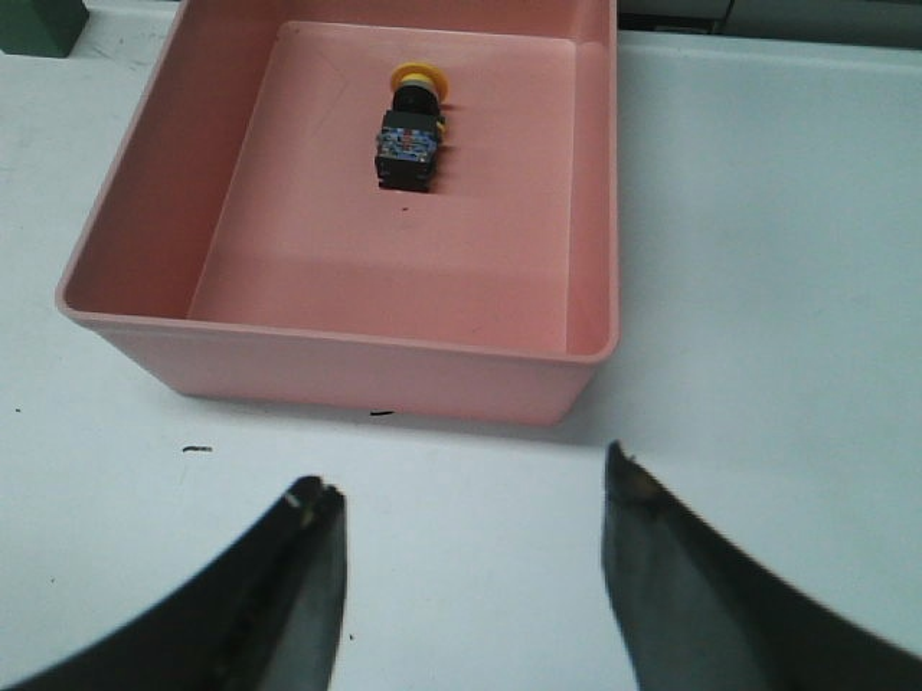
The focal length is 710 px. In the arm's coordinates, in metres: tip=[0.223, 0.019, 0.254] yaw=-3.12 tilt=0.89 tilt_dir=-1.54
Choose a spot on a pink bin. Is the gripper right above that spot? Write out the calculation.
Pink bin: pixel (248, 262)
Spot straight below the gripper: (480, 667)
Gap right in the image ~ -0.131 m
Gap up in the image ~ 0.218 m
Image right, in the arm's axes = (cos(yaw), sin(yaw)) = (cos(-3.12), sin(-3.12)) = (-1.000, -0.022)
Image up, in the arm's axes = (-sin(yaw), cos(yaw)) = (0.022, -1.000)
Move = gap right * image right + gap up * image up = -0.131 * (-1.000, -0.022) + 0.218 * (0.022, -1.000) = (0.136, -0.215) m
Target = tip + move = (0.223, 0.019) + (0.136, -0.215) = (0.359, -0.196) m
Length of the move = sqrt(0.136**2 + (-0.215)**2) = 0.254 m
Lined up (within 0.02 m)? 0.254 >= 0.02, so no
